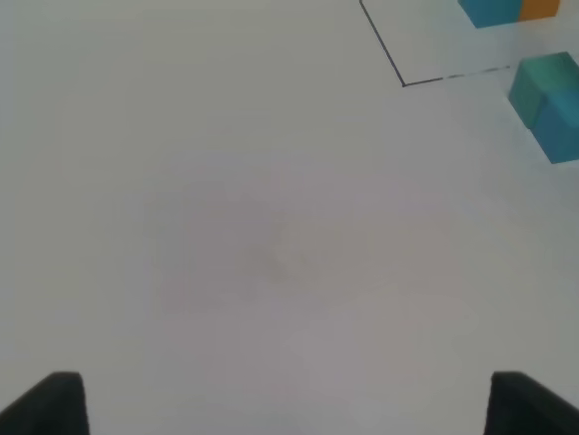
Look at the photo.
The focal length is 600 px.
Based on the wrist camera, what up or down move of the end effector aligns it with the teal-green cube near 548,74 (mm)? 10 up
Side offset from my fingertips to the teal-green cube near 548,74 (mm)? 212 to the right
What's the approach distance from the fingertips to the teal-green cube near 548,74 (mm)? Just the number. 388
